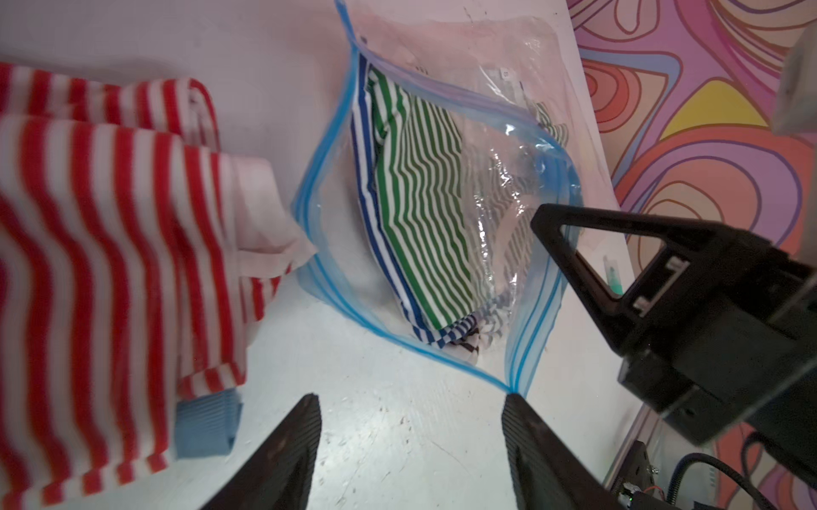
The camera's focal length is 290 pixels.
The straight-line distance between the gripper tips and the cloth located at <208, 417> is 8.9 centimeters.
